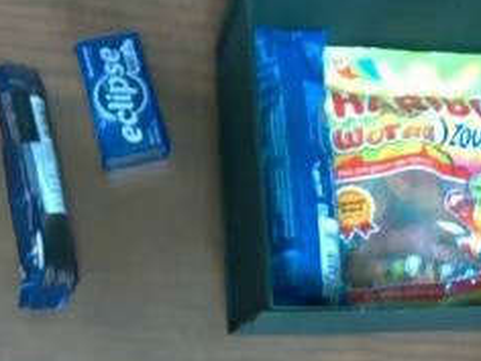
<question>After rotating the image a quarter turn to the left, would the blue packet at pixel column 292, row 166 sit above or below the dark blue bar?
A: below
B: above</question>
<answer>B: above</answer>
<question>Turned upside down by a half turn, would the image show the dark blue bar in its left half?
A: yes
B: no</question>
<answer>B: no</answer>
